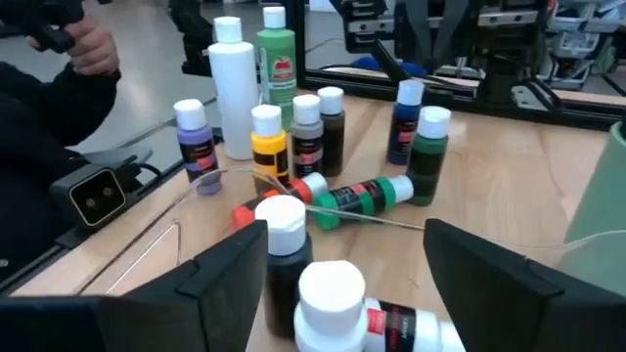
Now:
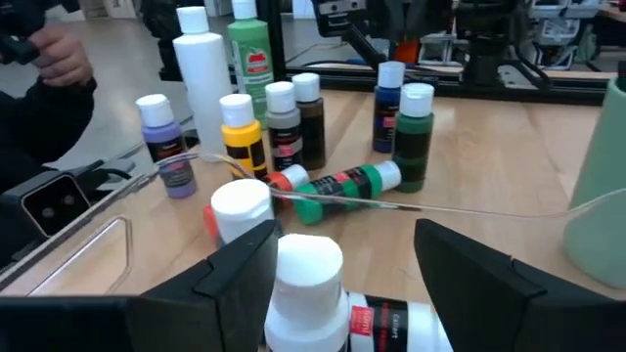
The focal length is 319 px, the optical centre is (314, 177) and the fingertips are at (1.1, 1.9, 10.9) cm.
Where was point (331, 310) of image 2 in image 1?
[352, 327]
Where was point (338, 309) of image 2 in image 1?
[359, 325]
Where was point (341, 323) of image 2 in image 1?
[361, 336]
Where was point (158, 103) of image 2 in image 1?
[194, 109]
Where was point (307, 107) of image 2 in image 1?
[330, 119]
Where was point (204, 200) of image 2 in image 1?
[231, 201]
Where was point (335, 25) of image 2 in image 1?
[362, 42]
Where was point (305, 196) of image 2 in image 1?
[327, 210]
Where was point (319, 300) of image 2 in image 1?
[343, 319]
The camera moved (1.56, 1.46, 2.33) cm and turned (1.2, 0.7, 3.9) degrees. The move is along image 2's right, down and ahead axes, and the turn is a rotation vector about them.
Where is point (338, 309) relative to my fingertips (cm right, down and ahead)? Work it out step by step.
Match in image 1: (359, 325)
Lens distortion: small
Corrected for the turn = (359, 325) rotated by (-1.2, -0.7, -3.9) degrees = (366, 330)
Shift in x = 366 - 338 = 28 px
Pixels from centre = 366 - 314 = 52 px
Depth = (focal length · move right - pixels from centre · move ahead) / shift = (319 · 1.56 - 52 · 2.33) / 28 = (497.64 - 121.16) / 28 = 376.48 / 28 = 13.4 cm
Right of the camera = (x - centre x) · depth / focal length = (338 - 314) · 13.4 / 319 = 1.0 cm
Down from the camera = (y - centre y) · depth / focal length = (309 - 177) · 13.4 / 319 = 5.5 cm
From the fingertips = (right, down, depth) - fingertips = (1.0, 5.5, 13.4) - (1.1, 1.9, 10.9) = (-0.1, 3.6, 2.5) cm
Between the fingers? no
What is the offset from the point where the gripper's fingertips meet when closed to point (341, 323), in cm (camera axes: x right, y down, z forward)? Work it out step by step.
Match in image 1: (361, 336)
Lens distortion: small
Corrected for the turn = (361, 336) rotated by (-1.2, -0.7, -3.9) degrees = (369, 341)
Shift in x = 369 - 341 = 28 px
Pixels from centre = 369 - 314 = 55 px
Depth = (focal length · move right - pixels from centre · move ahead) / shift = (319 · 1.56 - 55 · 2.33) / 28 = (497.64 - 128.15) / 28 = 369.49 / 28 = 13.2 cm
Right of the camera = (x - centre x) · depth / focal length = (341 - 314) · 13.2 / 319 = 1.1 cm
Down from the camera = (y - centre y) · depth / focal length = (323 - 177) · 13.2 / 319 = 6.0 cm
From the fingertips = (right, down, depth) - fingertips = (1.1, 6.0, 13.2) - (1.1, 1.9, 10.9) = (0.0, 4.1, 2.3) cm
Between the fingers? no
